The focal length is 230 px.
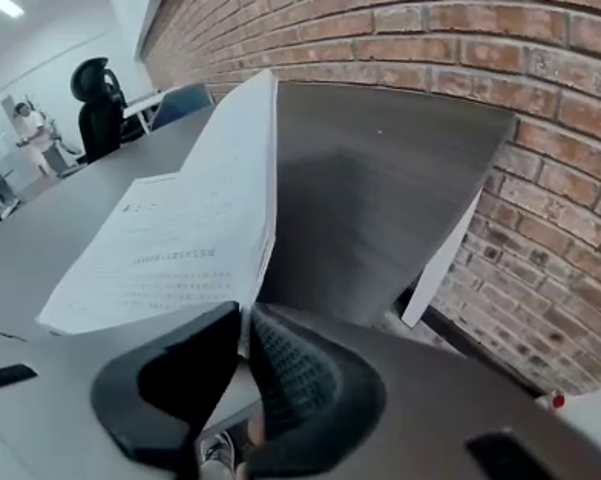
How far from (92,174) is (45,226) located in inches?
8.88

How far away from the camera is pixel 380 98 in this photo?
0.421 meters

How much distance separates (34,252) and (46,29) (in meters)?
5.011

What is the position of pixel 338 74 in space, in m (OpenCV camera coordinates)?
(0.122, -0.430, 0.536)

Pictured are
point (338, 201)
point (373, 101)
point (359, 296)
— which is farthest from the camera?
point (373, 101)

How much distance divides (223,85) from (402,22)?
1083 millimetres

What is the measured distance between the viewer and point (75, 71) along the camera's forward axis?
45.2cm

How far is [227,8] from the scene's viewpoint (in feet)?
2.027

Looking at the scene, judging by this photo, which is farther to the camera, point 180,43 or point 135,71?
point 135,71

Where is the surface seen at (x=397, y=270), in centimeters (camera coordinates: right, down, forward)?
(7.0, 2.3, 17.4)

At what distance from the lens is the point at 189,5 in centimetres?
76.7

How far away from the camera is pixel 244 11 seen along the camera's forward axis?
0.579m

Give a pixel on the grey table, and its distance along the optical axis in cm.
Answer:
(370, 192), 23.7 cm

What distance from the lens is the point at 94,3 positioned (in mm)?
1617

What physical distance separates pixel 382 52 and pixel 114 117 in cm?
109.3

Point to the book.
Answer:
(170, 230)

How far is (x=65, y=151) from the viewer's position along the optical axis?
105.77 inches

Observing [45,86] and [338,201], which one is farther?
[45,86]

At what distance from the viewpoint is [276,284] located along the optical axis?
18.4 cm
